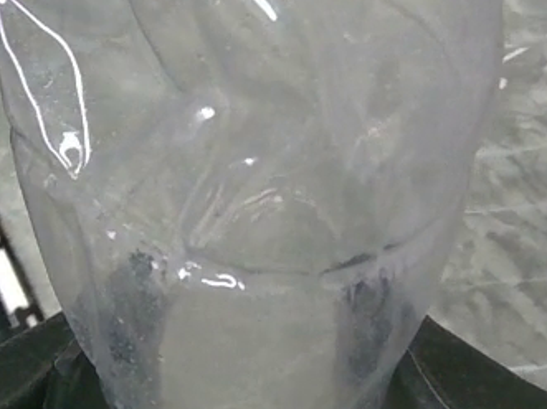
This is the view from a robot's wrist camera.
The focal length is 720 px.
The scene depth at the point at (494,144) is 13.9 in.
The depth of the point at (494,111) is 14.0 in.
The camera sees the point at (509,154) at a depth of 13.9 in.
The point at (437,352) has a depth from the camera of 3.7 in.
